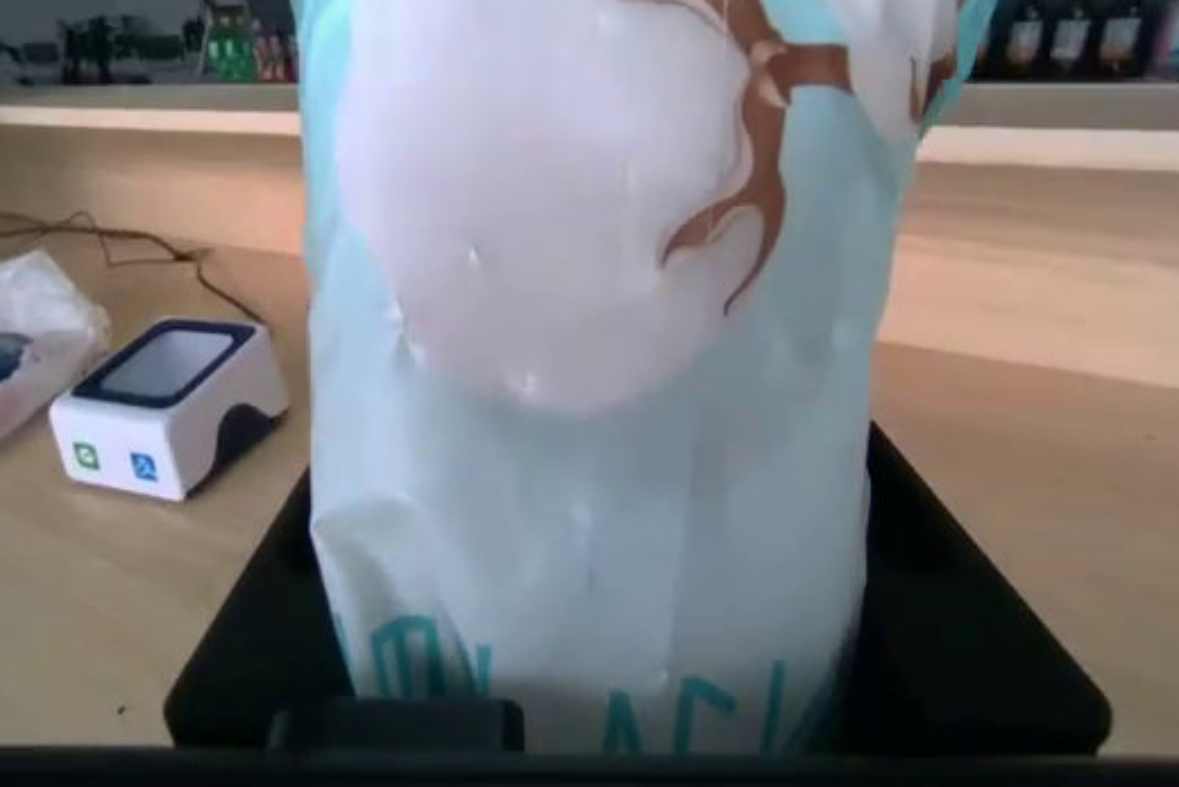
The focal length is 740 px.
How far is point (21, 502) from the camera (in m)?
0.44
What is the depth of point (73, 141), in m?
0.92
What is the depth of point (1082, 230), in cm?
42.6
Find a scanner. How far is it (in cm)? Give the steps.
Position in the image: (168, 407)
Opposite edges: (78, 483), (268, 336)
Size in pixels = sqrt((268 - 78)**2 + (483 - 336)**2) = 240 px
Physical size ~ 14.0 cm
Depth = focal length * physical size / size in pixels = 740 * 14.0 / 240 = 43.2 cm
